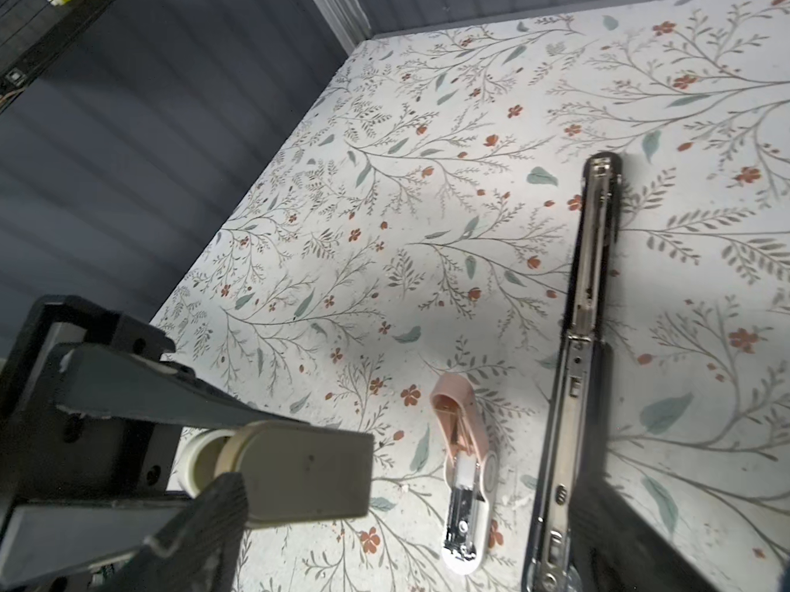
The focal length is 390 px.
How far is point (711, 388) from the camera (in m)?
0.222
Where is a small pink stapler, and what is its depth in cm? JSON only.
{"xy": [470, 456], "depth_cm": 24.8}
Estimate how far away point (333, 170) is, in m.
0.540
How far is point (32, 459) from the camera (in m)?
0.122
